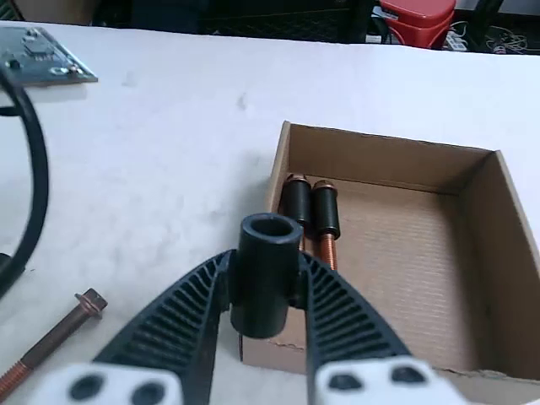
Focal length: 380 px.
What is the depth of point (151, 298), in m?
0.24
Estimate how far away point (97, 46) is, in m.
0.42
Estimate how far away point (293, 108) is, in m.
0.36
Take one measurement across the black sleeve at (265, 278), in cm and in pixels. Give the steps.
Actual span ≈ 4.3 cm
Edges: (264, 339), (267, 213)
Span in the image = √((267 − 264)² + (339 − 213)²) = 126 px
